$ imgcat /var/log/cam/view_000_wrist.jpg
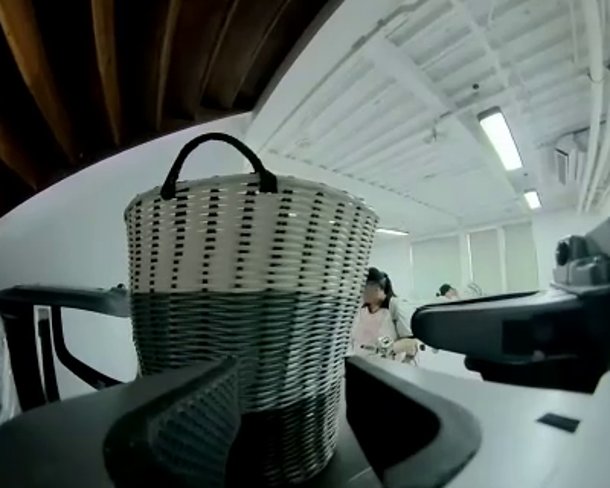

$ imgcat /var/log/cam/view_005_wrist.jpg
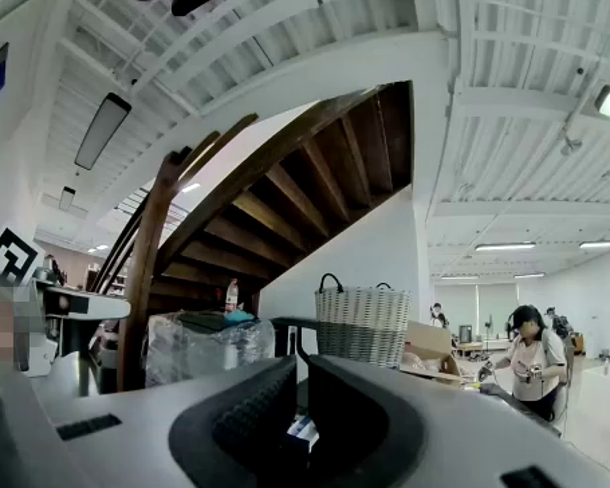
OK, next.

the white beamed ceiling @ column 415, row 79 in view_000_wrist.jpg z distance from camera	1.3 m
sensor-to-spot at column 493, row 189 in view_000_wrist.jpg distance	3.2 m
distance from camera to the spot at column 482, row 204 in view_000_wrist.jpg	4.0 m
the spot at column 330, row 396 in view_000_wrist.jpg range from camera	0.3 m
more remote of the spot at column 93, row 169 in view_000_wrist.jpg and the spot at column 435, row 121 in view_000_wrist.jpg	the spot at column 435, row 121 in view_000_wrist.jpg
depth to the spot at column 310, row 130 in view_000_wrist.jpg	2.2 m
